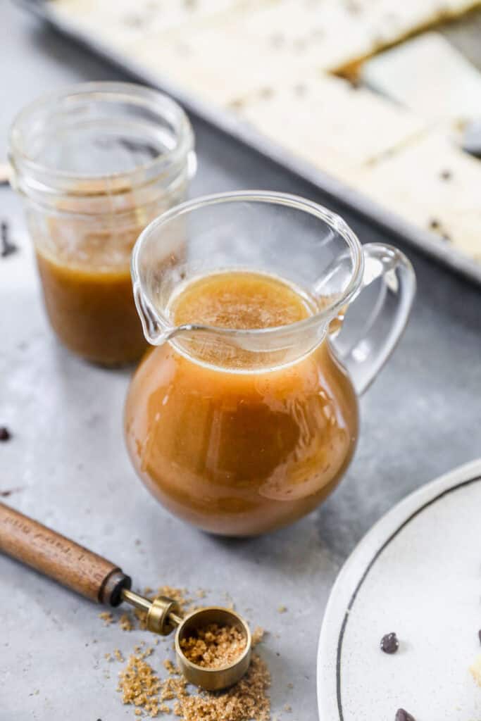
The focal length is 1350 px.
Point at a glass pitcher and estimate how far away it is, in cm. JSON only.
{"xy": [254, 355], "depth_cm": 41.9}
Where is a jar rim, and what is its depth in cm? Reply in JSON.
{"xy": [108, 93], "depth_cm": 55.6}
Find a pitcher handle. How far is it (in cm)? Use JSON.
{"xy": [383, 310], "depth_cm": 48.4}
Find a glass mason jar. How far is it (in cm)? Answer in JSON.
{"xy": [98, 203], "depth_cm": 49.7}
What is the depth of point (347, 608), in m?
0.43
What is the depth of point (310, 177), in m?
0.58
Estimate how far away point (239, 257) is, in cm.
48.7
